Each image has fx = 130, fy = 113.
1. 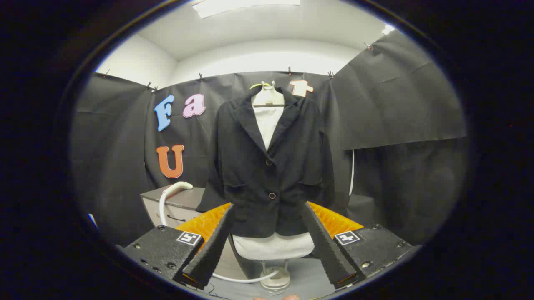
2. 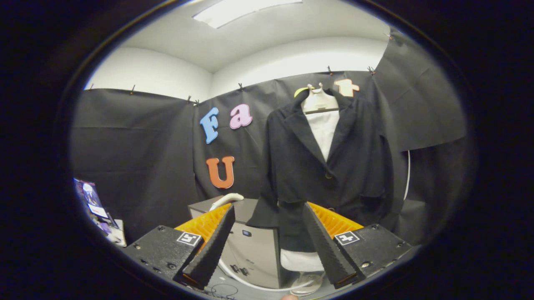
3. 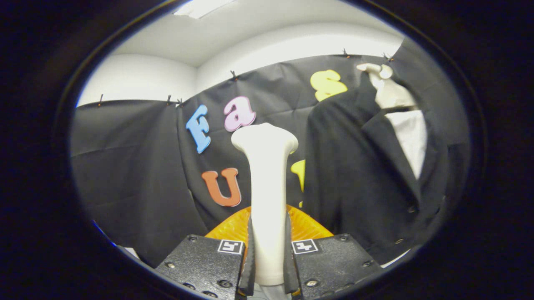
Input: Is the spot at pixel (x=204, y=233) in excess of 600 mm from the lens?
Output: Yep
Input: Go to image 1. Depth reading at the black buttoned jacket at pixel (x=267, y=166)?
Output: Around 424 mm
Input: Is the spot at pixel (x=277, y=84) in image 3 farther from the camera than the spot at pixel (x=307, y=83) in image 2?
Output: Nope
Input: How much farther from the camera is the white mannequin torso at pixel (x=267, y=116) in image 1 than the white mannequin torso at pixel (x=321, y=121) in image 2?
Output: 62 mm
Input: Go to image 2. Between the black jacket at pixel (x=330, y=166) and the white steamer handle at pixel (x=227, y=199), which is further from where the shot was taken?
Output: The white steamer handle
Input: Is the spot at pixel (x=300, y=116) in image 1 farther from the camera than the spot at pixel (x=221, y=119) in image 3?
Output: Nope
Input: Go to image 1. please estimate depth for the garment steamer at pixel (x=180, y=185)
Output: Around 629 mm
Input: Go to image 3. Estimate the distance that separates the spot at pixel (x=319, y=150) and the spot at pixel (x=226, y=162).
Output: Around 644 mm
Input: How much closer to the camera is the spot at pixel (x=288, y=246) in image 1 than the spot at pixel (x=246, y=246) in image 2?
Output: 60 mm
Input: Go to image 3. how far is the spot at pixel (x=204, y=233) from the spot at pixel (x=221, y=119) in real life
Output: Around 960 mm
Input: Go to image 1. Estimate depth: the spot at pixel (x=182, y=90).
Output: Around 894 mm
